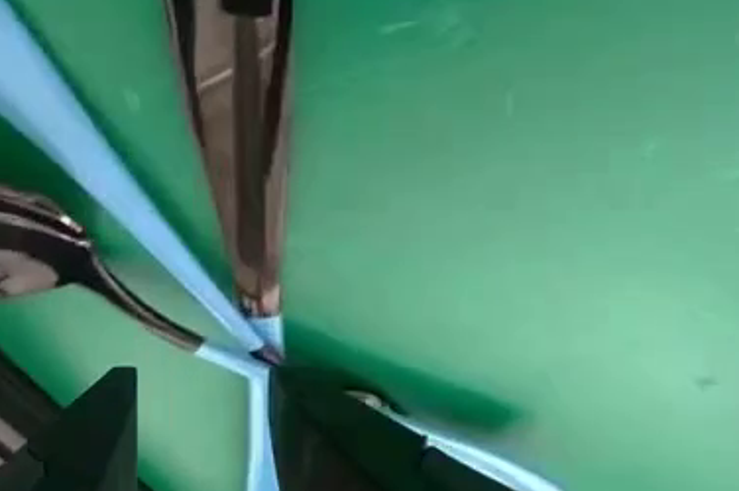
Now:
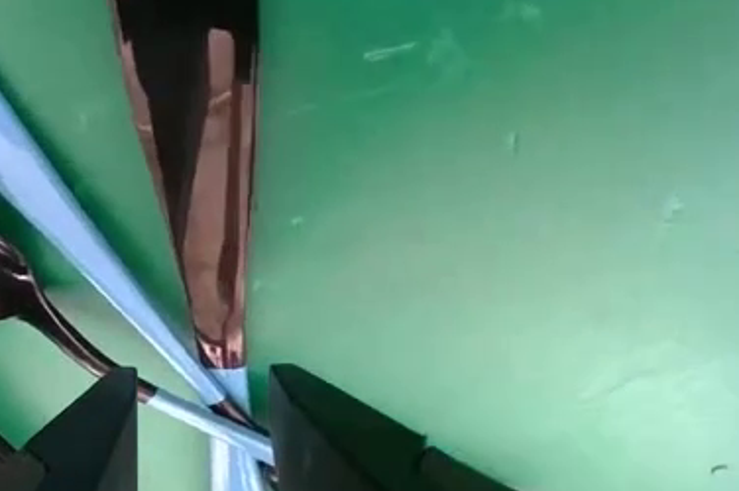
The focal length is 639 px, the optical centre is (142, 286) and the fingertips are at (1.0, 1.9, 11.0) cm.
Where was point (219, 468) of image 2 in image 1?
[257, 408]
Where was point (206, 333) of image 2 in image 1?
[245, 288]
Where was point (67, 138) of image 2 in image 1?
[120, 116]
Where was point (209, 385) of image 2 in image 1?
[249, 334]
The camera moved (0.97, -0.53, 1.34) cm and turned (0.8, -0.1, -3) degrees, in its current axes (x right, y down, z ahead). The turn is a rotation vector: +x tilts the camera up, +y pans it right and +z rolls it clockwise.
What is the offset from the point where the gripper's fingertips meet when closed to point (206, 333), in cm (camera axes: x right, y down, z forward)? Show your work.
Match in image 1: (245, 288)
Lens distortion: small
Corrected for the turn = (245, 288) rotated by (-0.8, 0.1, 3) degrees = (246, 302)
Parallax in x = 246 - 206 = 40 px
Pixels from centre = 246 - 142 = 104 px
Depth = (focal length × move right - pixels from centre × move ahead) / parallax = (639 × 0.97 - 104 × 1.34) / 40 = (619.83 - 139.36) / 40 = 480.47 / 40 = 12.0 cm
Right of the camera = (x - centre x) × depth / focal length = (206 - 142) × 12.0 / 639 = 1.2 cm
Down from the camera = (y - centre y) × depth / focal length = (333 - 286) × 12.0 / 639 = 0.9 cm
From the fingertips = (right, down, depth) - fingertips = (1.2, 0.9, 12.0) - (1.0, 1.9, 11.0) = (0.2, -1.0, 1.0) cm
If I closed now, would that point be between the fingertips? maybe
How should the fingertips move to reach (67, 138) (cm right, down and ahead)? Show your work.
Match in image 1: (120, 116)
Lens distortion: small
Corrected for the turn = (120, 116) rotated by (-0.8, 0.1, 3) degrees = (130, 125)
Parallax in x = 130 - 67 = 63 px
Pixels from centre = 130 - 142 = -12 px
Depth = (focal length × move right - pixels from centre × move ahead) / parallax = (639 × 0.97 - (-12) × 1.34) / 63 = (619.83 - (-16.08)) / 63 = 635.91 / 63 = 10.1 cm
Right of the camera = (x - centre x) × depth / focal length = (67 - 142) × 10.1 / 639 = -1.2 cm
Down from the camera = (y - centre y) × depth / focal length = (138 - 286) × 10.1 / 639 = -2.3 cm
From the fingertips = (right, down, depth) - fingertips = (-1.2, -2.3, 10.1) - (1.0, 1.9, 11.0) = (-2.2, -4.2, -0.9) cm
If I closed now, would that point be between the fingertips? no
